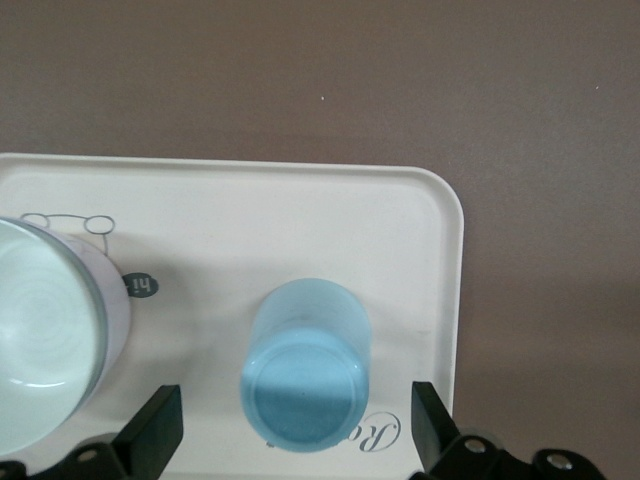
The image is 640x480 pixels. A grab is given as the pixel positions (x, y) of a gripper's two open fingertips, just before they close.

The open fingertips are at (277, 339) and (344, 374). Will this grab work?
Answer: No

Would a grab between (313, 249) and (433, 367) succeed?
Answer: No

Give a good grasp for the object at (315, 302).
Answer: [[227, 350], [384, 363]]

